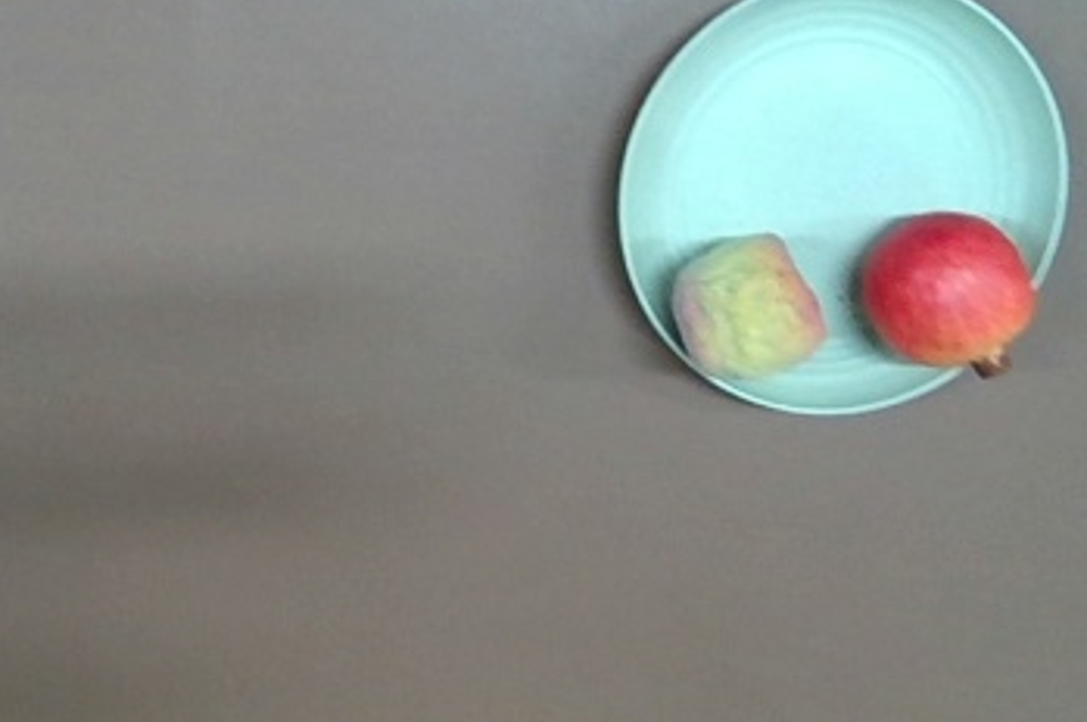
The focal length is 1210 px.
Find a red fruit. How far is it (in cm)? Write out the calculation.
Location: (948, 294)
Edge pixels: (931, 362), (967, 217)
Size in the image = √((967 - 931)² + (362 - 217)²) = 149 px
True size ≈ 7.2 cm
Distance = focal length × true size / size in the image = 1210 × 7.2 / 149 = 58.5 cm
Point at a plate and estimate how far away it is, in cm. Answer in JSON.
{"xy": [845, 104], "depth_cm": 61.7}
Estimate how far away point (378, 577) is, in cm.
68.9
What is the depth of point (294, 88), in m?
0.629
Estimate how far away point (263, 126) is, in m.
0.634
